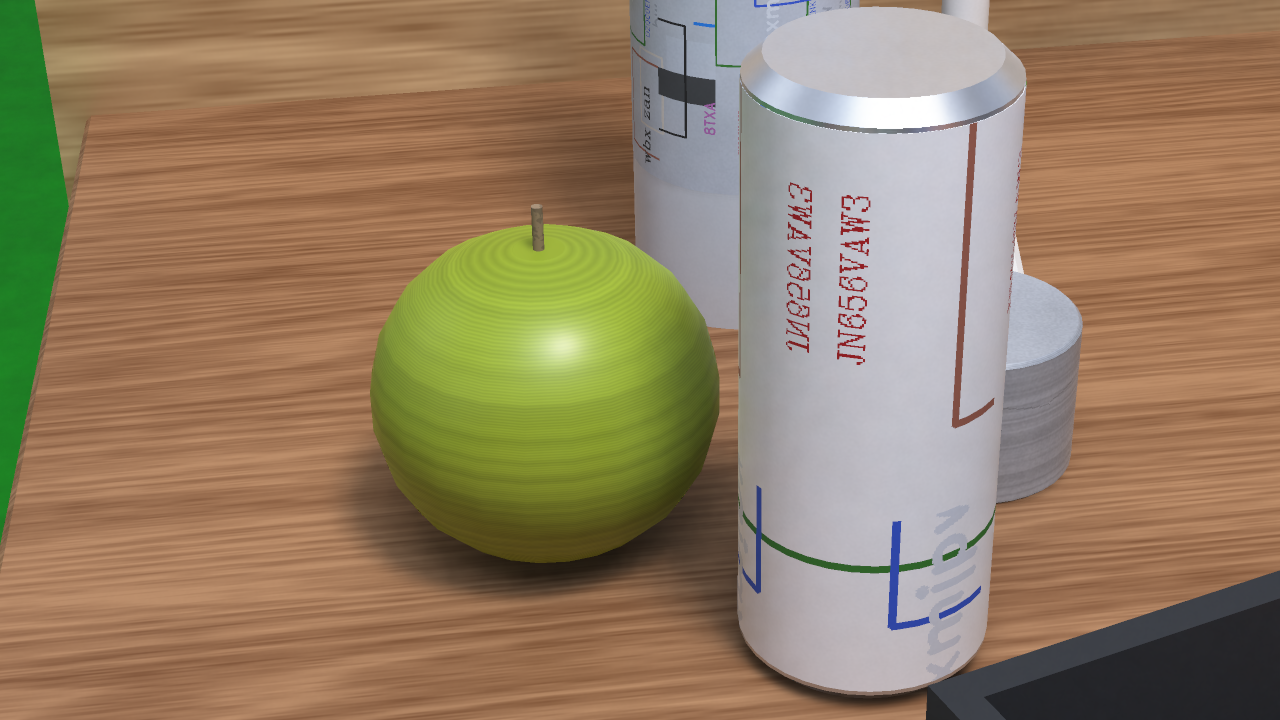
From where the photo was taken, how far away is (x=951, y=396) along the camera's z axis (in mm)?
418

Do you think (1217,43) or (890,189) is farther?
(1217,43)

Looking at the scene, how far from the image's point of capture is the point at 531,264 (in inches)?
18.53

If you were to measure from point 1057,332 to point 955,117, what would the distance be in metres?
0.133

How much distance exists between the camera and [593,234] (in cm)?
48.7

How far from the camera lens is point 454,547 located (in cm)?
50.5

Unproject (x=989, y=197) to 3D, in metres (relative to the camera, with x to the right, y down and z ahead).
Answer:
(0.064, -0.030, 0.401)

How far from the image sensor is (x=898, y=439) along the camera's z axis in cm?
41.9

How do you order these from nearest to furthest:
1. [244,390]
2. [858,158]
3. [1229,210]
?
[858,158] < [244,390] < [1229,210]

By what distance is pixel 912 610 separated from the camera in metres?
0.440

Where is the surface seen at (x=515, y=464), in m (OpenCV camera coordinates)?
(-0.026, 0.022, 0.459)

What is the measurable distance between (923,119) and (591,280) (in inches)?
4.09

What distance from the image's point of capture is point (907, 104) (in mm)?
388

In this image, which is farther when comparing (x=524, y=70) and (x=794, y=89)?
(x=524, y=70)

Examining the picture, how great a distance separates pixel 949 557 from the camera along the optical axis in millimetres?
438

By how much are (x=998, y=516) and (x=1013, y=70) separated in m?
0.142

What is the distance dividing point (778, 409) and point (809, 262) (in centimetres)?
3.5
